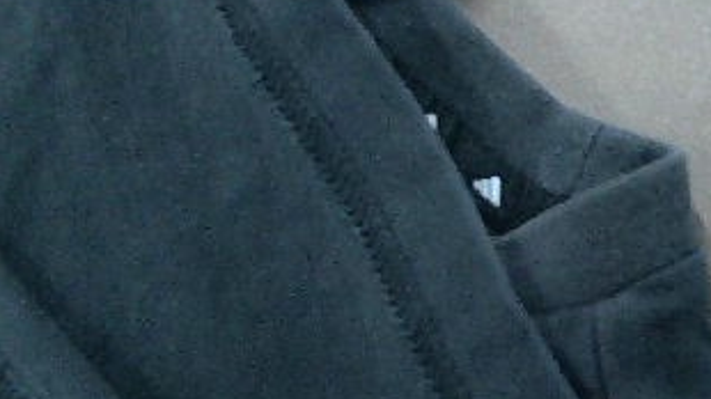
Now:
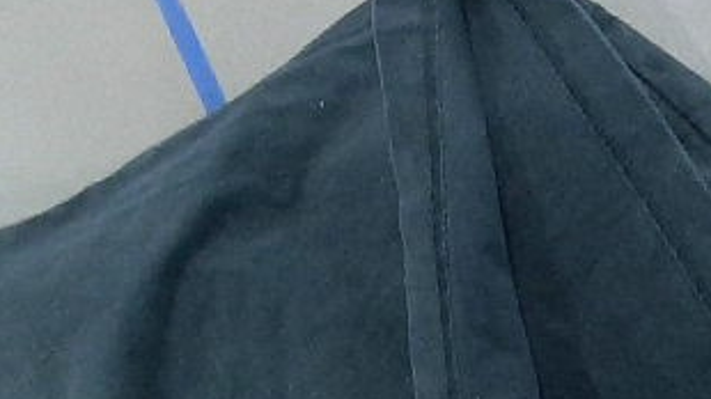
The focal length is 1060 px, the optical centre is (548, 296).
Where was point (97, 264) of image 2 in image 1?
out of view
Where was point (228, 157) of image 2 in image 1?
out of view
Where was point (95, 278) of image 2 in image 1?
out of view
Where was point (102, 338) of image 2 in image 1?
out of view
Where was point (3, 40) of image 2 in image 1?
out of view
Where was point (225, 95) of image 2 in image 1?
out of view
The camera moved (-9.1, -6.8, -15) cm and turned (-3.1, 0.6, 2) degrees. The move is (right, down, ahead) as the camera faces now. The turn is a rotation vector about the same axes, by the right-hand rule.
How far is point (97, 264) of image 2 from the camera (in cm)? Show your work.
Match in image 1: out of view, so can't triangulate
Depth by eye ≈ 40.6 cm
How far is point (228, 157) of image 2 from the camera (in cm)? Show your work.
Match in image 1: out of view, so can't triangulate
Depth by eye ≈ 38.8 cm
